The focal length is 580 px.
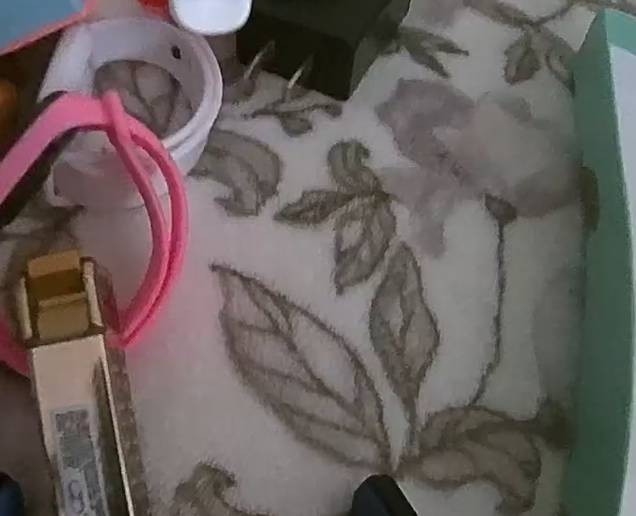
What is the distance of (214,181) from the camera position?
6.00 inches

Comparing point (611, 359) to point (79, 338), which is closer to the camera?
point (79, 338)

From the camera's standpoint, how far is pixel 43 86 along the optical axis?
0.124 meters

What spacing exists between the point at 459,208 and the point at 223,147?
0.067m

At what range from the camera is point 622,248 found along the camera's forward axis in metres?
0.125

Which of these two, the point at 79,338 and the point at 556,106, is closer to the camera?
the point at 79,338

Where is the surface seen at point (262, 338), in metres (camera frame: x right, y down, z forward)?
(-0.013, 0.019, 0.134)

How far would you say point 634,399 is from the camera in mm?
104

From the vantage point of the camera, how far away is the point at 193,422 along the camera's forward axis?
0.404 ft

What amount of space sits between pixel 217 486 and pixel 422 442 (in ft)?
0.157

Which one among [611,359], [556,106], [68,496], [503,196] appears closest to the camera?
[68,496]

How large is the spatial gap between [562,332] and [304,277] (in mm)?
71

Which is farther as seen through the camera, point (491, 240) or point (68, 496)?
point (491, 240)

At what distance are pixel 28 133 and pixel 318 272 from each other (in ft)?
0.248

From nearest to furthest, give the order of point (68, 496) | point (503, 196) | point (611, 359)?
point (68, 496) → point (611, 359) → point (503, 196)

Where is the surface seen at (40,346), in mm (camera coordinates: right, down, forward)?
(-50, 16, 96)

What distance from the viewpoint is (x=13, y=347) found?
112 millimetres

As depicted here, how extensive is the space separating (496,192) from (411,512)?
0.323 ft

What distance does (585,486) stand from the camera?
0.367ft

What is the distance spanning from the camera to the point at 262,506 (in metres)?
0.117

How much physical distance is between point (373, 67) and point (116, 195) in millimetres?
93

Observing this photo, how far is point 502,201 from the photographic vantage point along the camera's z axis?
16.1cm

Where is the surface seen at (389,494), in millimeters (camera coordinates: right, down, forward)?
(15, 44, 102)
